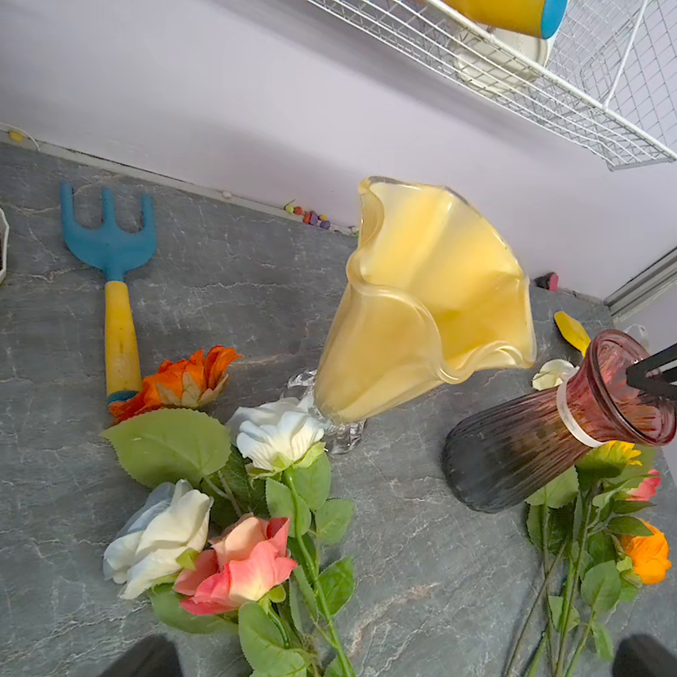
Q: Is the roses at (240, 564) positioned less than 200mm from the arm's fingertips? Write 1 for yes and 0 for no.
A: 0
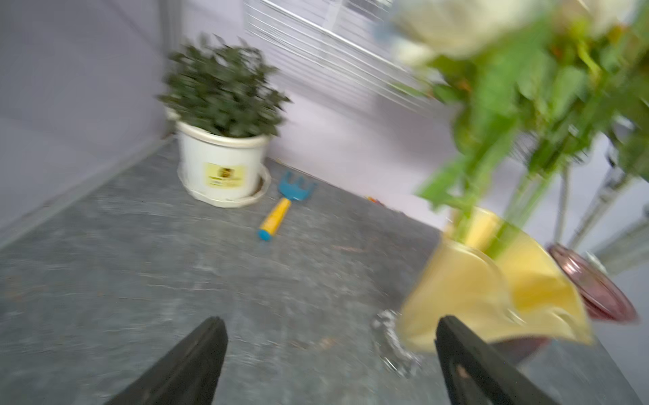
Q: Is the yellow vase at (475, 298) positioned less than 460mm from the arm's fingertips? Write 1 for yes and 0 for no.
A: 1
